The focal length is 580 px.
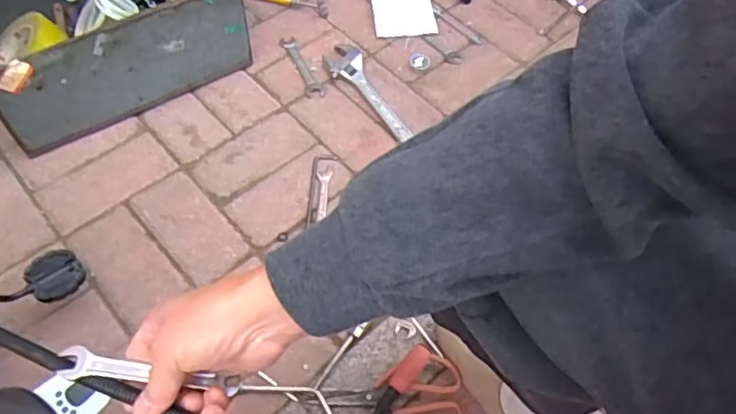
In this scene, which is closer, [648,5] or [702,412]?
[648,5]

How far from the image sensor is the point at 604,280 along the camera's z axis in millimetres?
362

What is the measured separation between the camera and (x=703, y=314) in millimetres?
352

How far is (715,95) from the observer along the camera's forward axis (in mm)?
229

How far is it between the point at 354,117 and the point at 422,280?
0.68 metres

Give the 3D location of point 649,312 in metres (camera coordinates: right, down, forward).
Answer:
(0.173, 0.065, 0.359)

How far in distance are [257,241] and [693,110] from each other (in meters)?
0.68

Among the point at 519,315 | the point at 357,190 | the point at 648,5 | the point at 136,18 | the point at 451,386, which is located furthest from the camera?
the point at 136,18

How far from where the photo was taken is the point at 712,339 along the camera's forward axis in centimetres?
35.4

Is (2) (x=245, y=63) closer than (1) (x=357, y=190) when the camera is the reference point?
No

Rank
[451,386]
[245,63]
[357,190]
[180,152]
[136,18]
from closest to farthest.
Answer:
[357,190]
[451,386]
[136,18]
[180,152]
[245,63]

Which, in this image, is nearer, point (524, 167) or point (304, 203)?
point (524, 167)

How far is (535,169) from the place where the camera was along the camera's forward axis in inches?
11.88

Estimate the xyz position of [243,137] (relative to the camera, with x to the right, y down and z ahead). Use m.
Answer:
(-0.199, -0.112, 0.931)

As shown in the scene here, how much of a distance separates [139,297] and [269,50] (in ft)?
1.62

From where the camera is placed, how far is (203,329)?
0.34 m

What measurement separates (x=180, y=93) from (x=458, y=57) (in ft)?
1.60

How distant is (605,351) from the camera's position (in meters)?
0.39

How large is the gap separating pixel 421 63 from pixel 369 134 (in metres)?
0.18

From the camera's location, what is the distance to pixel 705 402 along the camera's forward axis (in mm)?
359

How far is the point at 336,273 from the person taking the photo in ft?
1.08

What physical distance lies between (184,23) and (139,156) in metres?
0.21

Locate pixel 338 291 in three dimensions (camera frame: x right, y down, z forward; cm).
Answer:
(-1.7, 4.9, 33.3)
